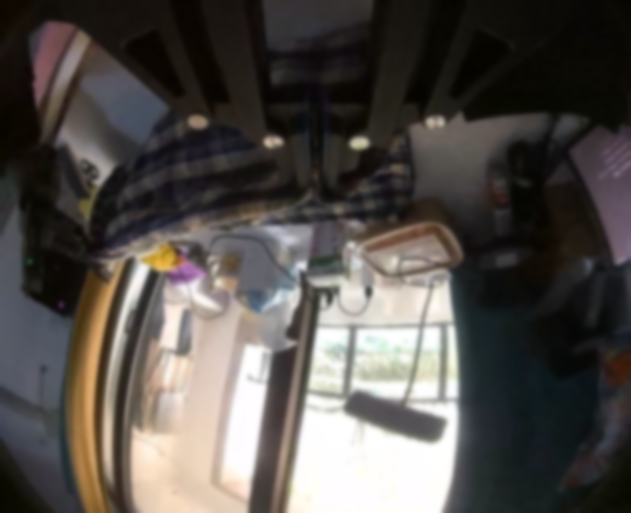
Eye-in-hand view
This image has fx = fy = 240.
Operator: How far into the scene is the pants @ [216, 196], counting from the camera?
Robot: 5.1 in
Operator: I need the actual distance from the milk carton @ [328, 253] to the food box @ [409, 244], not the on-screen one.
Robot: 5.1 in
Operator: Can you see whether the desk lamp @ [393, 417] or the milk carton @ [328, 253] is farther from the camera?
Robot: The milk carton
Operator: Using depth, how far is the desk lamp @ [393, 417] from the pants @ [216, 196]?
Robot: 14.0 in
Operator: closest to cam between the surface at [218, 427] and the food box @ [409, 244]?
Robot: The food box @ [409, 244]
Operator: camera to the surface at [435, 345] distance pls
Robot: 63.7 in
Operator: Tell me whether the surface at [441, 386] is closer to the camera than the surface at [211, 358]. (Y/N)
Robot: Y
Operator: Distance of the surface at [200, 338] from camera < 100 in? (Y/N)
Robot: Y
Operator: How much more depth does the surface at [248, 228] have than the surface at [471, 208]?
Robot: 6.1 in
